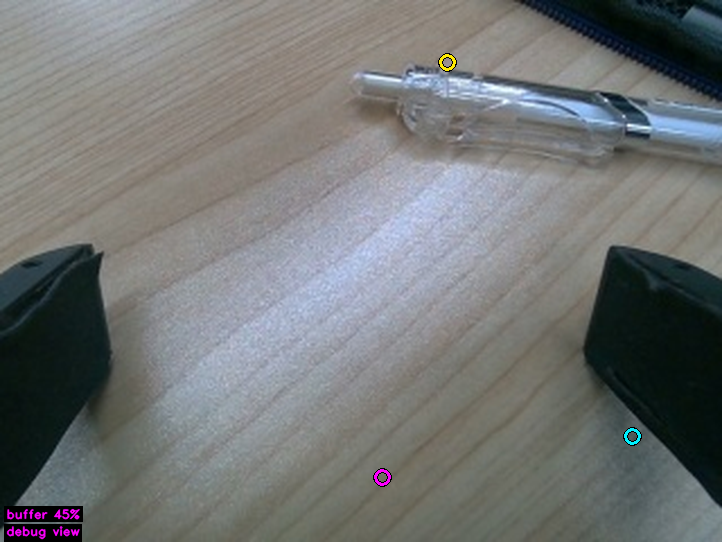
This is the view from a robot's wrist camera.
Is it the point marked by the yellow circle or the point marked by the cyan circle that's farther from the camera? point marked by the yellow circle
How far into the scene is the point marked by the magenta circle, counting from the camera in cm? 8.9
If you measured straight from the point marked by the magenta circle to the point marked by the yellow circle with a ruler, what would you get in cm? 10.2
